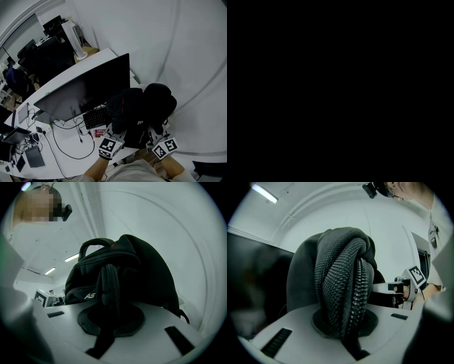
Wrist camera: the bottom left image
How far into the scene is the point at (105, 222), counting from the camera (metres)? 1.066
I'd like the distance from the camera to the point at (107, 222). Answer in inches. 38.1
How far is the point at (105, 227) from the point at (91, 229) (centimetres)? 47.4
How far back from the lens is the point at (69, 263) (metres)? 2.997
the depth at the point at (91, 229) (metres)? 1.346
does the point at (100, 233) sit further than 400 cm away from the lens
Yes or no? No
